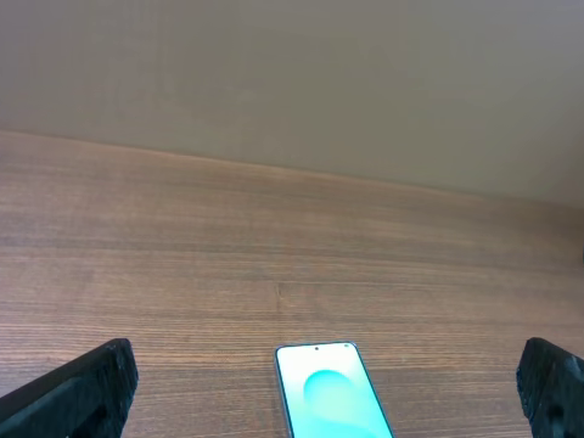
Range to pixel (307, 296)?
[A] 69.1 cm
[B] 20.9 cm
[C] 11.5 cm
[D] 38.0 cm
D
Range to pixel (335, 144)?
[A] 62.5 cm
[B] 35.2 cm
A
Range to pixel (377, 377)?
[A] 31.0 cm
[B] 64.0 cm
A
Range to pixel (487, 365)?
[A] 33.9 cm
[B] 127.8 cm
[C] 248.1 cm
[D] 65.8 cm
A
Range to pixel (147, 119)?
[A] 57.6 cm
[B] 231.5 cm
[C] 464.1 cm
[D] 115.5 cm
A
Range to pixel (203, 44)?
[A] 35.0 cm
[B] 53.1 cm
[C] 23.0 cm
B
